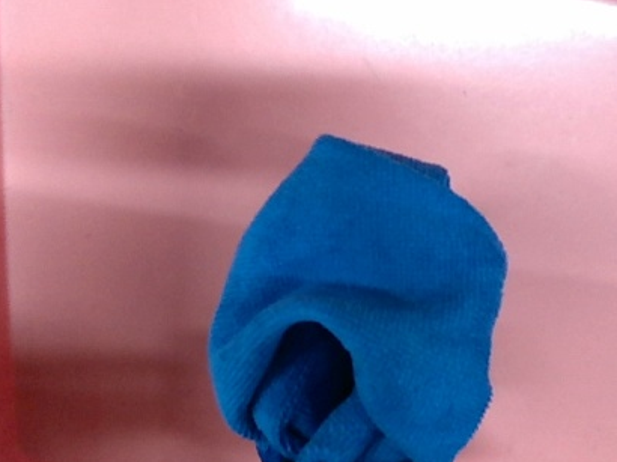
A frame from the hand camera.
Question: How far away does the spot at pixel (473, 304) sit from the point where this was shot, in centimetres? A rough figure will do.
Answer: Looks like 12 cm.

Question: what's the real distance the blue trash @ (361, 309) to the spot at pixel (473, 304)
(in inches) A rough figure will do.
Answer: It comes to 1 in.

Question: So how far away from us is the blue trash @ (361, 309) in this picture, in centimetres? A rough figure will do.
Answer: Close to 12 cm.

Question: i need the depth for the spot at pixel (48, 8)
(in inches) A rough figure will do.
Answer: 8 in.

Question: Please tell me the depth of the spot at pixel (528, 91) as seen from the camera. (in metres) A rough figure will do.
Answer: The camera is 0.18 m from the spot at pixel (528, 91).

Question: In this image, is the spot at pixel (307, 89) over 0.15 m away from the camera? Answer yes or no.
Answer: Yes

